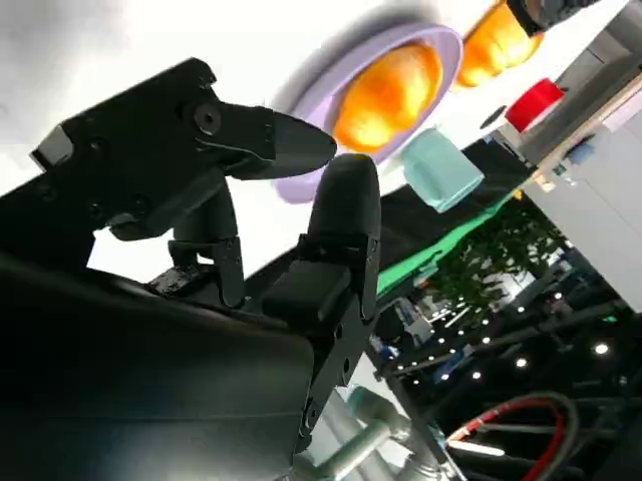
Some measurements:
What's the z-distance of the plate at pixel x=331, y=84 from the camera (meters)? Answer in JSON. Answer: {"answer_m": 0.251}
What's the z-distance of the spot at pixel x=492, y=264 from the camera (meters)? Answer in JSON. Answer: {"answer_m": 4.111}
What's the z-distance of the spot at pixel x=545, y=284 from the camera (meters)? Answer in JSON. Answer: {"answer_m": 4.519}
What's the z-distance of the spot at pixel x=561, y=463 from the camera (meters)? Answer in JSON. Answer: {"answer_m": 3.421}
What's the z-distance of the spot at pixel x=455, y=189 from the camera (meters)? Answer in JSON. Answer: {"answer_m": 0.501}
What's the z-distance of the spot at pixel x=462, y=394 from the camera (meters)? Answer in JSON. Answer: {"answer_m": 4.957}
